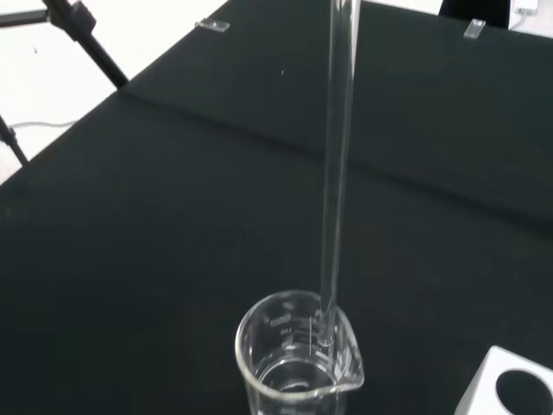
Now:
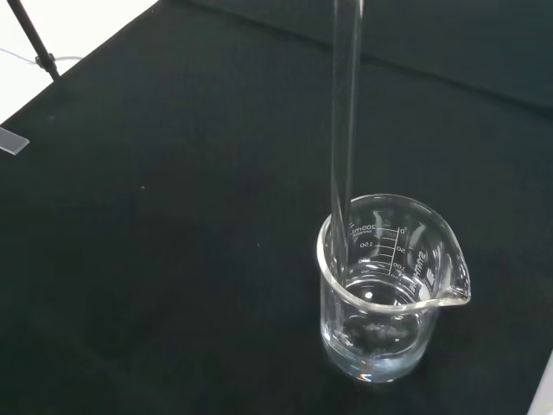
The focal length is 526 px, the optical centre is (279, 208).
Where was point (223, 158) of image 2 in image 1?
[167, 245]
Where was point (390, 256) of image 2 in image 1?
[307, 339]
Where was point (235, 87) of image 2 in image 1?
[179, 176]
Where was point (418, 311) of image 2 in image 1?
[317, 398]
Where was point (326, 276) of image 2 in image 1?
[241, 368]
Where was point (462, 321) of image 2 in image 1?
[377, 392]
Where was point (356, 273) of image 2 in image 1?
[278, 356]
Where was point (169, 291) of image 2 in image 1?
[114, 378]
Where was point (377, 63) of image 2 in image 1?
[307, 150]
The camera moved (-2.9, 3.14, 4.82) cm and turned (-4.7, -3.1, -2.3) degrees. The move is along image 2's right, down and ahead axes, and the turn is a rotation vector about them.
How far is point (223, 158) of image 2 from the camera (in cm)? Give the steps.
In image 1: (167, 245)
Lens distortion: small
Without the rotation = (167, 245) rotated by (4.7, 3.1, 2.3) degrees = (196, 198)
Parallax in y = 198 − 158 = 40 px
Pixels from centre = 198 − 208 = -10 px
Depth = (focal length × move down − pixels from centre × move ahead) ÷ parallax = (526 × 3.14 − (-10) × 4.82) ÷ 40 = (1651.64 − (-48.2)) ÷ 40 = 1699.84 ÷ 40 = 42.5 cm
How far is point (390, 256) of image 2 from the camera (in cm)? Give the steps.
In image 1: (307, 339)
Lens distortion: small
Without the rotation = (307, 339) rotated by (4.7, 3.1, 2.3) degrees = (331, 296)
Parallax in x = 331 − 390 = -59 px
Pixels from centre = 331 − 279 = 52 px
Depth = (focal length × move right − pixels from centre × move ahead) ÷ parallax = (526 × (-2.9) − 52 × 4.82) ÷ (-59) = (-1525.4 − 250.64) ÷ (-59) = -1776.04 ÷ (-59) = 30.1 cm
